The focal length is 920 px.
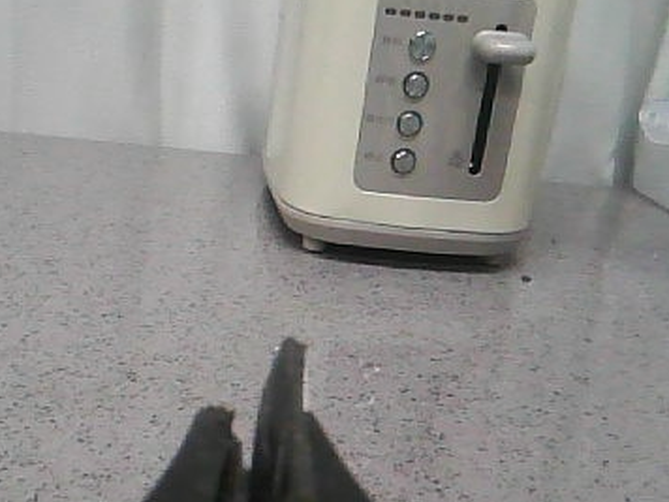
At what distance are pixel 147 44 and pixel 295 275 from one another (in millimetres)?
319

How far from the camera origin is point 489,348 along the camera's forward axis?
0.434 m

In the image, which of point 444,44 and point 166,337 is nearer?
point 166,337

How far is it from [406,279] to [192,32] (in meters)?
0.324

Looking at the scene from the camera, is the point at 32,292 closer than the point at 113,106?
Yes

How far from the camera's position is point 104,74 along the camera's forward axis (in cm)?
73.2

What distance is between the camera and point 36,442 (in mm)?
304

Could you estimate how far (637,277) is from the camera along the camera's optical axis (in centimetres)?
56.9

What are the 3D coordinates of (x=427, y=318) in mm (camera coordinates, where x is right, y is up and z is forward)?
(46, -34, 460)

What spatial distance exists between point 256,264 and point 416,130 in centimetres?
11.3

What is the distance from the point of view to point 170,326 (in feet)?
1.345

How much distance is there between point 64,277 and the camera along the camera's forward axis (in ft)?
1.480

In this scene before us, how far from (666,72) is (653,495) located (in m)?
0.538

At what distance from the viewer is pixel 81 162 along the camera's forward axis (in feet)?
2.224

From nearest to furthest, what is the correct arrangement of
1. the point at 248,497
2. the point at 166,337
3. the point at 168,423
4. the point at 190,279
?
the point at 248,497
the point at 168,423
the point at 166,337
the point at 190,279

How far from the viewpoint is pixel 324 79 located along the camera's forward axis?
498 millimetres

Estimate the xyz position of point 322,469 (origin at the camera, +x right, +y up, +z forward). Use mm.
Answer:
(-1, -24, 102)

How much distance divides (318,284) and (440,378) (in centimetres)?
11.3

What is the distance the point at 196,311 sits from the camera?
0.433 meters

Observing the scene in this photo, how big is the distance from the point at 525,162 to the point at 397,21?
4.23 inches

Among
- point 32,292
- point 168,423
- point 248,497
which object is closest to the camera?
point 248,497

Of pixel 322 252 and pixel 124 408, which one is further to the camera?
pixel 322 252

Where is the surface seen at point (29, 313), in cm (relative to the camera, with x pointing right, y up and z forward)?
(-13.7, -2.8, 40.6)
